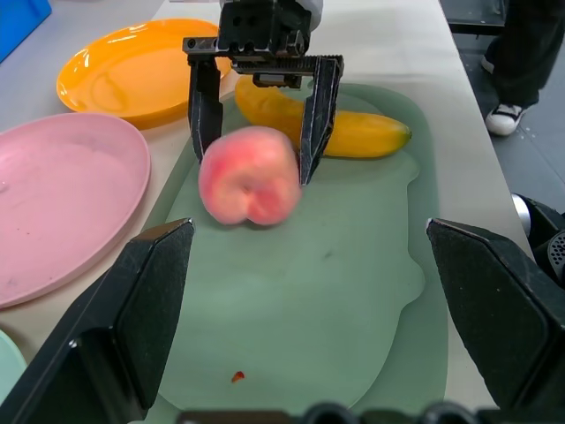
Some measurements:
To push the banana away from the peach, should I put my hand on the right or left side of the banana, as seen from the camera? -> Left
In image pixel coordinates, with x growing rightward, does the peach have a larger x value than the banana? -> No
